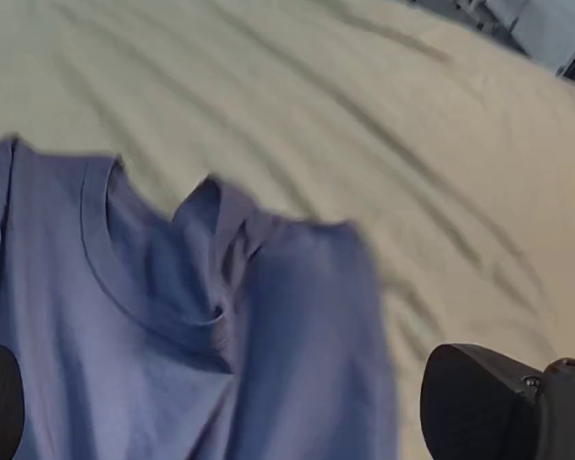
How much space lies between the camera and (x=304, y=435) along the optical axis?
204mm

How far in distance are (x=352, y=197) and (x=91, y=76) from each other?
0.882ft

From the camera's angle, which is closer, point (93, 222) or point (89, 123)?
point (93, 222)

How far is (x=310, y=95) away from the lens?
0.407 metres

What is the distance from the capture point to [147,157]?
28.4 cm

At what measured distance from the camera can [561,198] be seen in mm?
495

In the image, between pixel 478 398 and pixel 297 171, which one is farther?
pixel 297 171

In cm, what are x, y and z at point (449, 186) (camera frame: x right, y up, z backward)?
(17.5, 4.1, -39.7)

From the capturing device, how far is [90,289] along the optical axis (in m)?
0.205

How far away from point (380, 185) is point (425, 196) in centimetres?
5.2

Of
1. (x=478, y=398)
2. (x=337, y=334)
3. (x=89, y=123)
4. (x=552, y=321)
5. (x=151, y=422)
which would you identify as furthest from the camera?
(x=552, y=321)

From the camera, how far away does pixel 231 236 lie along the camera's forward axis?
9.88 inches

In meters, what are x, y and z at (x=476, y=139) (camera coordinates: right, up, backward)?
(0.263, 0.114, -0.488)

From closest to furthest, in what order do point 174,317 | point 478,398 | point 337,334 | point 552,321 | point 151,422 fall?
point 478,398
point 151,422
point 174,317
point 337,334
point 552,321

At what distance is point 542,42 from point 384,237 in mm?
3354

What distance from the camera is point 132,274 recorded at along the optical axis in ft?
0.723

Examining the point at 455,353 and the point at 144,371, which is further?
the point at 144,371

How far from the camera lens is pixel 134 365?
19.6cm

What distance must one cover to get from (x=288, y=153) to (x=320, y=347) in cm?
17.7

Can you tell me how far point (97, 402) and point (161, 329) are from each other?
0.055 metres

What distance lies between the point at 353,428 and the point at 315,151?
236 millimetres

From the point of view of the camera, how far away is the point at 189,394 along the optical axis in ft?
0.650

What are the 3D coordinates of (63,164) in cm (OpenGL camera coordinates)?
(-15.7, 4.2, -23.8)
